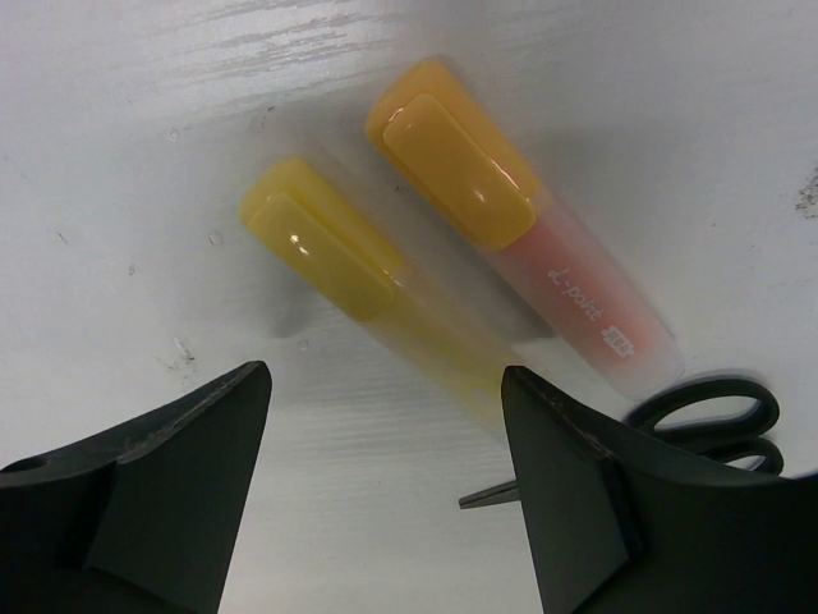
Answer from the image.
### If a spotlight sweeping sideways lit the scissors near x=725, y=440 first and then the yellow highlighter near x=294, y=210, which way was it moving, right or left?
left

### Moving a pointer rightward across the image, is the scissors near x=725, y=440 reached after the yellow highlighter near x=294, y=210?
yes

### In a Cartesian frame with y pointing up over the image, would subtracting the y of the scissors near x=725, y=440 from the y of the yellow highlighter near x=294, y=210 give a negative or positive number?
positive

